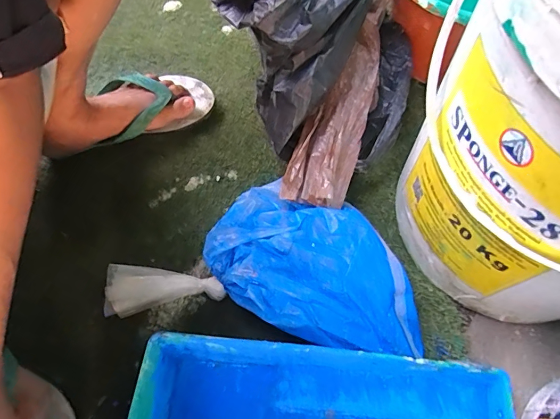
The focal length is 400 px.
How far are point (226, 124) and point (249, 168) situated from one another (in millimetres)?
85

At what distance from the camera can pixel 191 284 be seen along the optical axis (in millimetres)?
454

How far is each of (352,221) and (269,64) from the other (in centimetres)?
19.7

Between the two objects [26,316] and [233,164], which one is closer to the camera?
[26,316]

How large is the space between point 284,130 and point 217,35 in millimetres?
291

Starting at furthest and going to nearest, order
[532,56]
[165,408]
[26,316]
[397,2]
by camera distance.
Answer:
[397,2] → [26,316] → [165,408] → [532,56]

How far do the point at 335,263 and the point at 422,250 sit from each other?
0.338ft

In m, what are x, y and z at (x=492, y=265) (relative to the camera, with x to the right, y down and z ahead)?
(0.189, 0.049, 0.355)

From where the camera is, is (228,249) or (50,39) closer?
(50,39)

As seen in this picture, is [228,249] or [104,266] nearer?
[228,249]

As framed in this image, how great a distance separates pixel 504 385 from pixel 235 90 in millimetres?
497

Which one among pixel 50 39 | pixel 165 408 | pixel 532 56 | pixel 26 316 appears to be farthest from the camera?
pixel 26 316

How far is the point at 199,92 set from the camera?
575 millimetres

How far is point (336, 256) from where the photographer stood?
1.419 feet

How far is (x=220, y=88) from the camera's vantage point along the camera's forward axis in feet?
1.988

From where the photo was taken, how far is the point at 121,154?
556mm

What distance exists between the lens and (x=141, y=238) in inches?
19.86

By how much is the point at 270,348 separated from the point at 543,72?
305 mm

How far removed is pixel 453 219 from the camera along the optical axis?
1.189 feet

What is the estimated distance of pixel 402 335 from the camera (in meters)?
0.417

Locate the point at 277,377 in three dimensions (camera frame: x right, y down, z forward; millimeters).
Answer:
(-2, 169, 403)

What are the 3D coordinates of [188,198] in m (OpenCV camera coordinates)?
(-0.121, -0.015, 0.527)

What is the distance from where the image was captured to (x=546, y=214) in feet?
0.875
